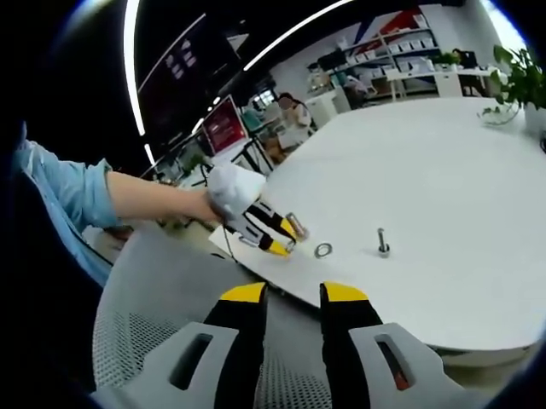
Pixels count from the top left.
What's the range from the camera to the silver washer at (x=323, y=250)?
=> 0.338 m
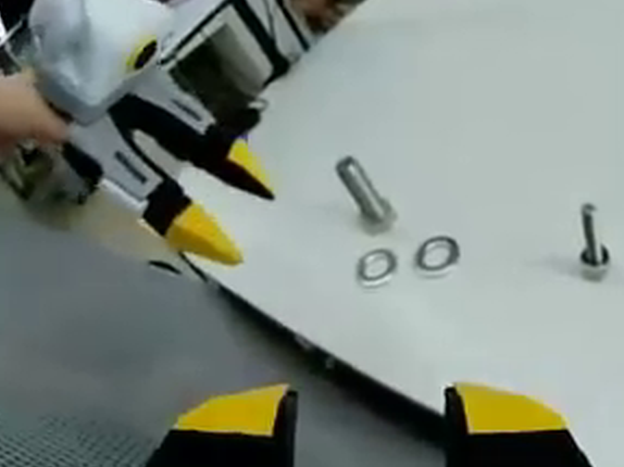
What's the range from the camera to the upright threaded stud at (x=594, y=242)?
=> 0.235 m
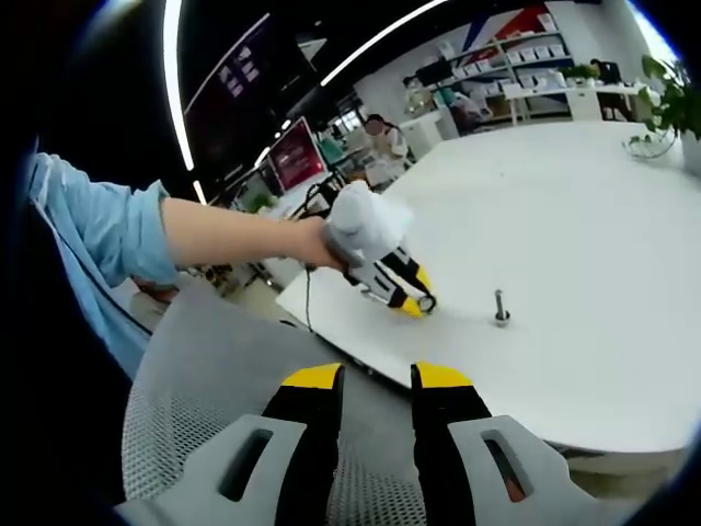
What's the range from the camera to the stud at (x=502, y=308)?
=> 0.237 m
